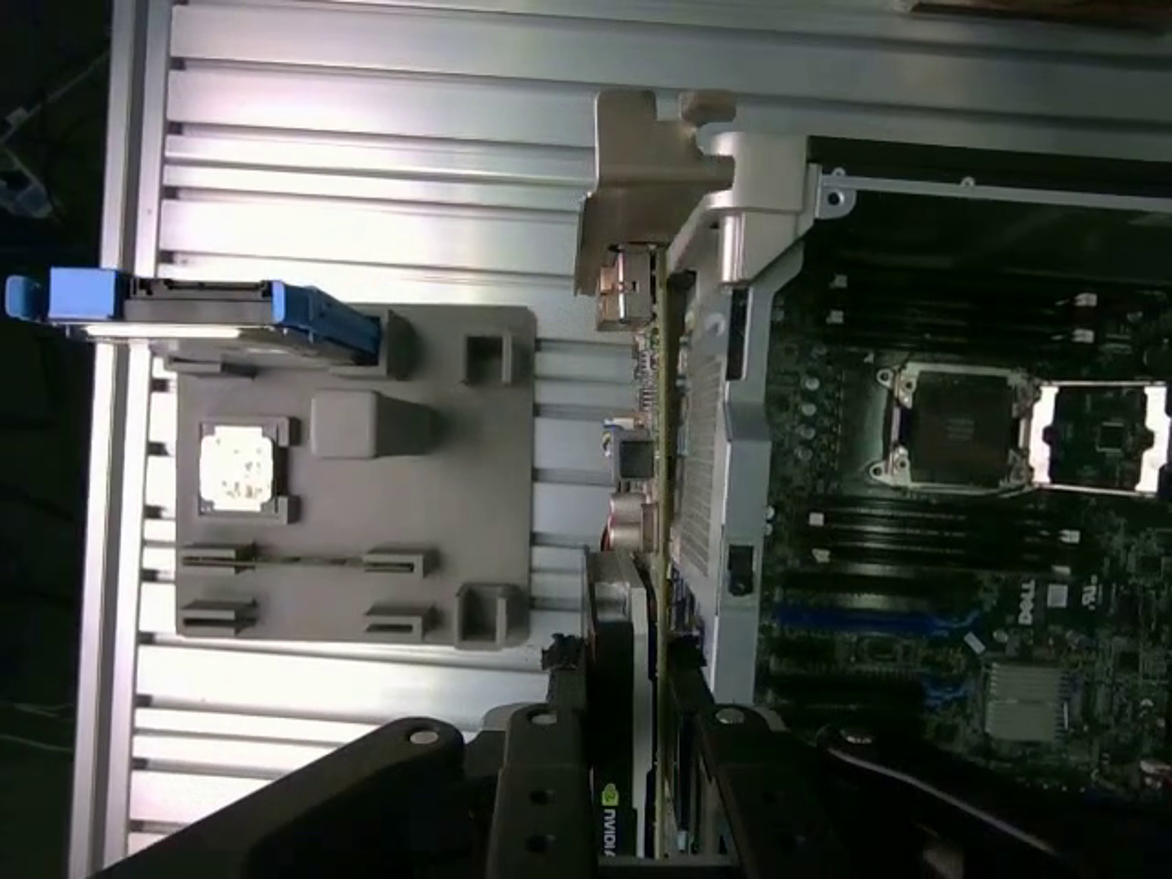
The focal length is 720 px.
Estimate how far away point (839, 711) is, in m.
0.428
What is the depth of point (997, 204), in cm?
28.1
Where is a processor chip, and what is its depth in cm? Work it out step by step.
Pixel: (233, 453)
Edges: (237, 425), (237, 511)
Span in pixels = 511 - 425 = 86 px
Actual span: about 5.1 cm
Depth = focal length * actual span / span in pixels = 720 * 5.1 / 86 = 42.7 cm
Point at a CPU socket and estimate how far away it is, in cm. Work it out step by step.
Pixel: (958, 420)
Edges: (886, 424), (1026, 432)
Span in pixels = sqrt((1026 - 886)^2 + (432 - 424)^2) = 140 px
Actual span: about 8.3 cm
Depth = focal length * actual span / span in pixels = 720 * 8.3 / 140 = 42.7 cm
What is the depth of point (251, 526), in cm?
44.1
